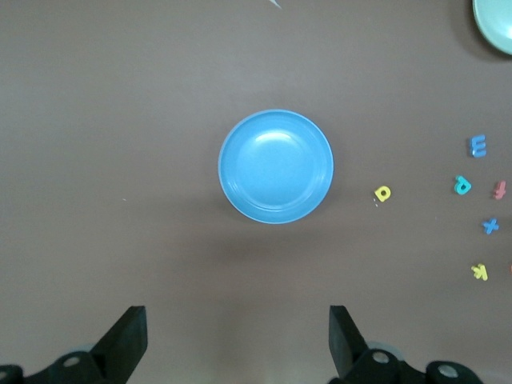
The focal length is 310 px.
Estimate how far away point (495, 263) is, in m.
0.602
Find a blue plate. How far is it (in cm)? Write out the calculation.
Location: (276, 166)
Edges: (218, 166), (333, 166)
Span in the image = 333 - 218 = 115 px
Real span ≈ 19.7 cm
Distance = focal length * real span / span in the image = 310 * 19.7 / 115 = 53.1 cm
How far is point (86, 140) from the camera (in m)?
0.545
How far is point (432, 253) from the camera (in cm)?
59.6
